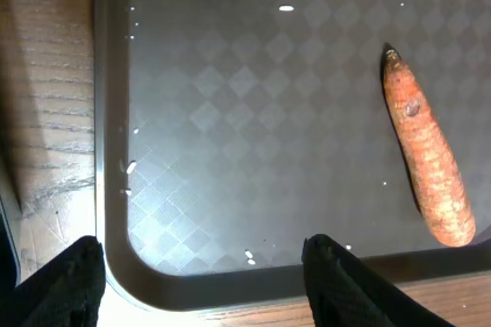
Imagine arms parked at each side of the frame. Which arm, right or left, would need to stretch more to reach the carrot stick at (428, 156)? -> left
If the carrot stick at (428, 156) were pushed directly away from the centre of the photo, which way would it move in the image, left or right? -> right
